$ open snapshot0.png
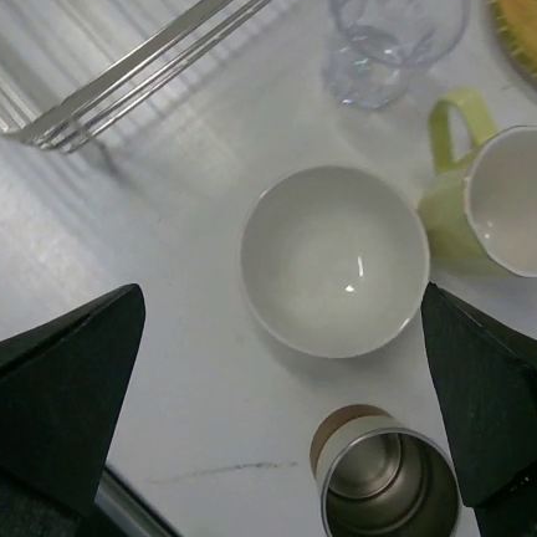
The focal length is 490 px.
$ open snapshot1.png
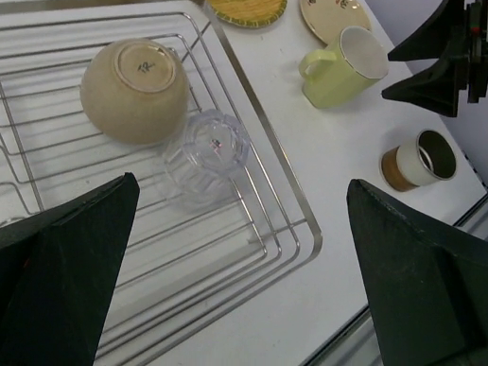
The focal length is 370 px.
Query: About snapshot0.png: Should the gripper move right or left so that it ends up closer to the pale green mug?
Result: right
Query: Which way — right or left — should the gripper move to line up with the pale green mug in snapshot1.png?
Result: right
